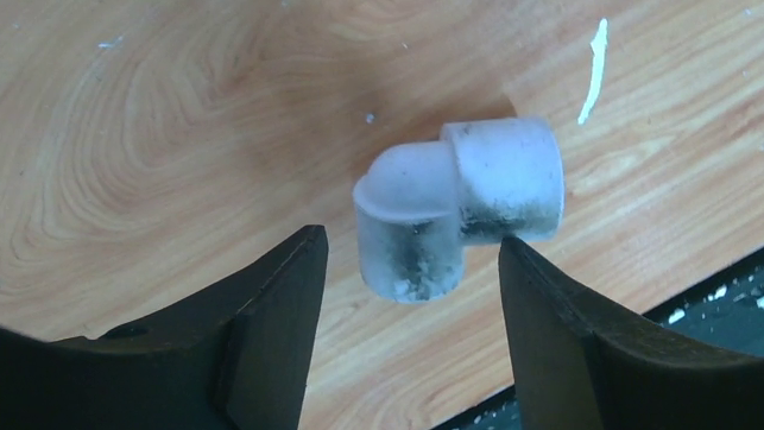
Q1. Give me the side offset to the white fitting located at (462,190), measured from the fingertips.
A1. 1.3 centimeters right

